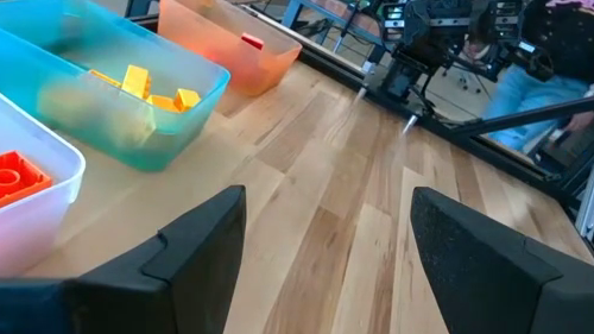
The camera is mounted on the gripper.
the orange bin at pixel <204, 23> height off gripper centerline, wrist view: 3 cm up
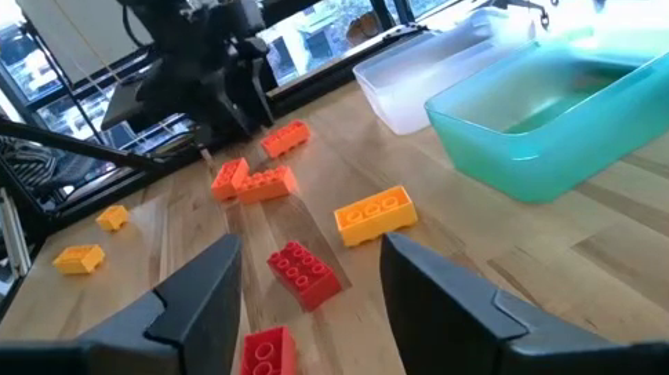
the red block at pixel <301, 270> height off gripper centerline, wrist view: 14 cm down
